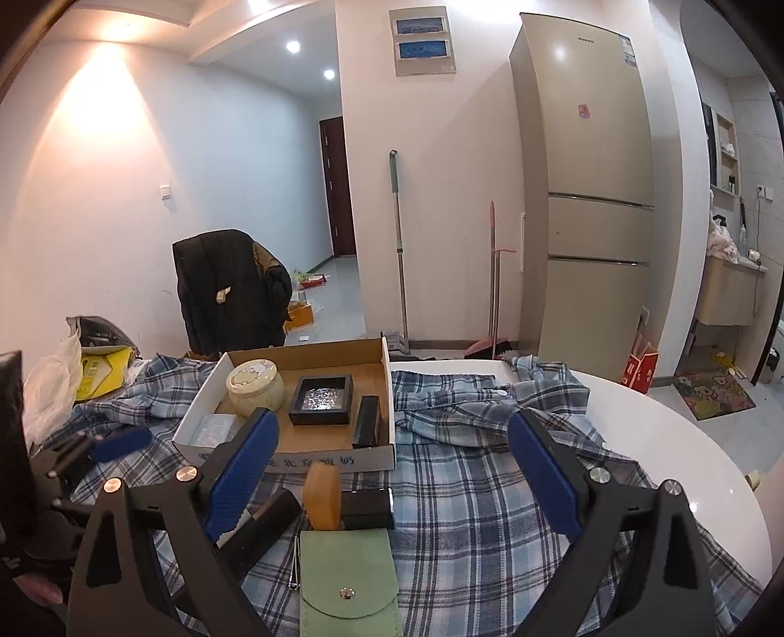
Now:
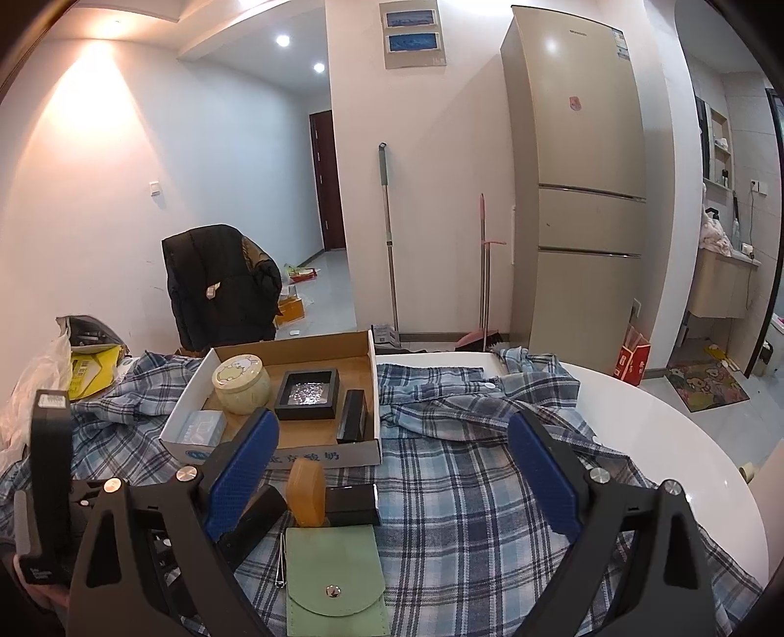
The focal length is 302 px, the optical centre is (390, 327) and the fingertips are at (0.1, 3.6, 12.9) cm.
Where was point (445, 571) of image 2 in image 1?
[457, 574]
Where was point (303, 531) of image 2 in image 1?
[316, 534]
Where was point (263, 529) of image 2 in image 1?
[277, 532]
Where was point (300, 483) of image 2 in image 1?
[316, 487]
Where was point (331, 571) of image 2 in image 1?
[345, 573]
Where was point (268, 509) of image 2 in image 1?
[282, 513]
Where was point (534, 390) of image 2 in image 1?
[545, 397]
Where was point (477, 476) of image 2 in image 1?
[489, 481]
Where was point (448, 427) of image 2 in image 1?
[461, 433]
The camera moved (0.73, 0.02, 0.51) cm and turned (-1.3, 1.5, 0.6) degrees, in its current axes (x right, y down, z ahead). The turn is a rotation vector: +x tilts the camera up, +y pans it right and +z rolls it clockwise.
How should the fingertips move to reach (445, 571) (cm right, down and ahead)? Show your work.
In image 1: (457, 574)
Lens distortion: too large to triangulate
Estimated depth ≈ 16.3 cm
Right of the camera ≈ 4.0 cm
Down from the camera ≈ 17.8 cm
Offset = (right, down, depth) − fingertips = (4.0, 17.8, 16.3) − (0.1, 3.6, 12.9) = (3.9, 14.2, 3.4) cm
Would closing now pinch that exact spot? no
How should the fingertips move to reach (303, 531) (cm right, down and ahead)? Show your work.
In image 1: (316, 534)
Lens distortion: too large to triangulate
Estimated depth ≈ 18.8 cm
Right of the camera ≈ -6.8 cm
Down from the camera ≈ 15.9 cm
Offset = (right, down, depth) − fingertips = (-6.8, 15.9, 18.8) − (0.1, 3.6, 12.9) = (-6.9, 12.3, 5.9) cm
Would closing now pinch that exact spot? no
